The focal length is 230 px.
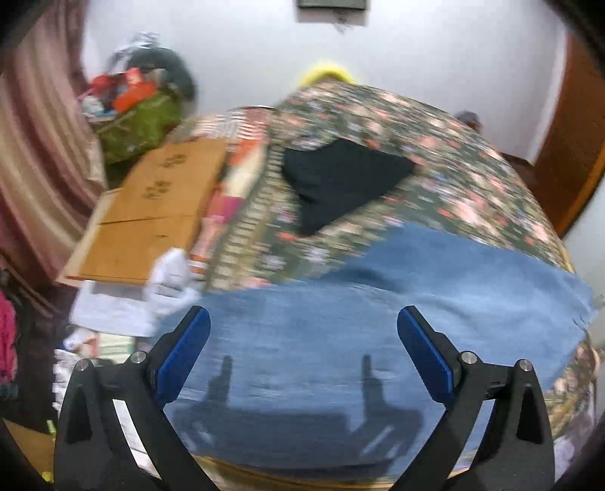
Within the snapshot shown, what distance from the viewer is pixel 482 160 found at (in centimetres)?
45.4

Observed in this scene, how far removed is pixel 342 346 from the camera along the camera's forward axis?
18.4 cm

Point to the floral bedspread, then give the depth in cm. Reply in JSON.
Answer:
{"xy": [446, 159], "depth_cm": 45.1}

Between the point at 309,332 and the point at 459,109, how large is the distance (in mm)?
1916

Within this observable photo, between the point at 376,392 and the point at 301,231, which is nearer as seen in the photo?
the point at 376,392

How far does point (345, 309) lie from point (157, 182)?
0.590 metres

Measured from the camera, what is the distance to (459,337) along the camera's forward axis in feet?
0.551

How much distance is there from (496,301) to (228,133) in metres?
0.896

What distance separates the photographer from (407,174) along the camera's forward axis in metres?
0.385

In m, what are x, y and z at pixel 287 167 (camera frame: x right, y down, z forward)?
(-0.033, -0.158, 0.459)

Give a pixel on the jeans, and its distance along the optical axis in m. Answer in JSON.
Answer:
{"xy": [435, 302], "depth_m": 0.193}

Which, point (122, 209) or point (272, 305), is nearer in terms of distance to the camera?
point (272, 305)

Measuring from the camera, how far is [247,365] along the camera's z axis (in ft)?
0.601

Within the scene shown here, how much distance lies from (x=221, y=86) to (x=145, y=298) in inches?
54.80

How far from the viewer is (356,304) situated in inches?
8.31

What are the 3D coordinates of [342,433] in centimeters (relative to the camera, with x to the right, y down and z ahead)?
(3.0, 14.7, 13.4)

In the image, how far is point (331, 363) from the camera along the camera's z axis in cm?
17.5

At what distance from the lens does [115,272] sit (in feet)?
1.190

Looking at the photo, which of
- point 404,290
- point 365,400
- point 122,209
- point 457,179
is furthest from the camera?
point 122,209

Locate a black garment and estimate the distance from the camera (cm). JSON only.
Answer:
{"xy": [340, 181], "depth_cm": 43.3}
